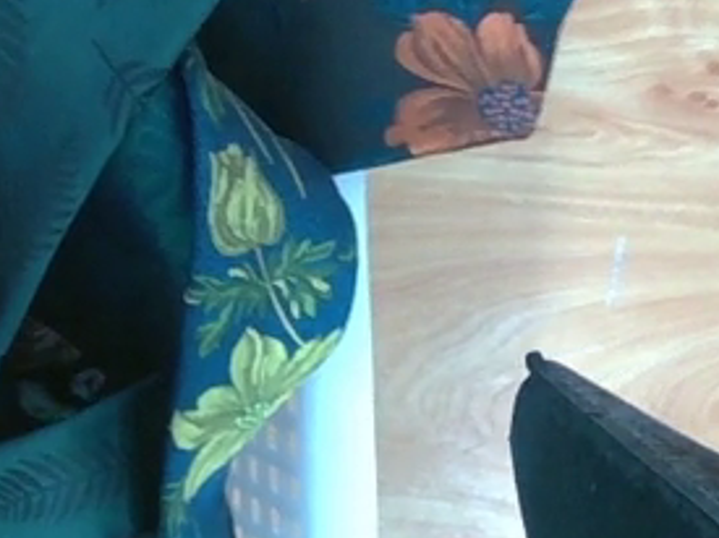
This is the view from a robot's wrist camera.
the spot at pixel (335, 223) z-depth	230 millimetres.
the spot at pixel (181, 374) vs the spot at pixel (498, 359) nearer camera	The spot at pixel (181, 374).
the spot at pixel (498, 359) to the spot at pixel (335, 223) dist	153 millimetres.
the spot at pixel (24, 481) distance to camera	238 millimetres.
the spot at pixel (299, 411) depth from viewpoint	249 millimetres.
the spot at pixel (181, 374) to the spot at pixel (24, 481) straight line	52 millimetres.
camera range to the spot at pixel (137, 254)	226 millimetres.
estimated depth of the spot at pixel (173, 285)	225 millimetres.
